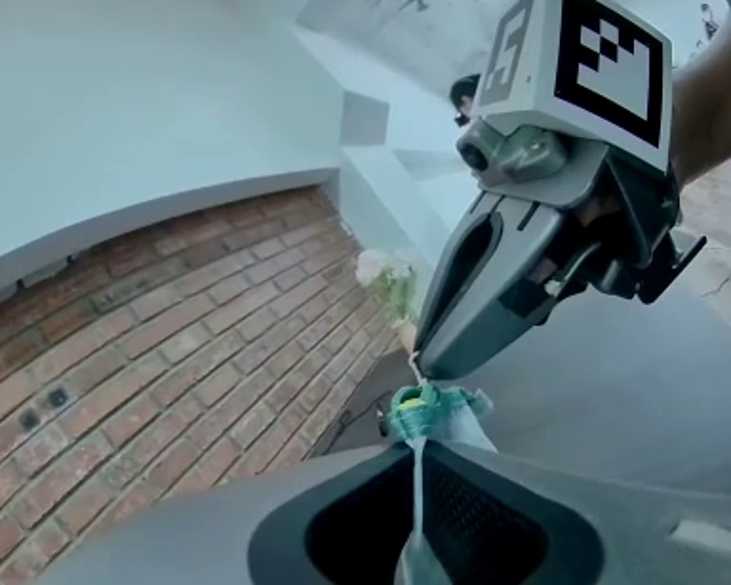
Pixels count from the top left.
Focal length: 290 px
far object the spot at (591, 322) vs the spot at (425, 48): the spot at (425, 48)
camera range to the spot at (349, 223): 119.4 centimeters
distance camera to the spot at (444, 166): 255.7 centimeters
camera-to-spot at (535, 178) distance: 10.8 centimeters
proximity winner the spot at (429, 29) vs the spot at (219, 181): the spot at (219, 181)
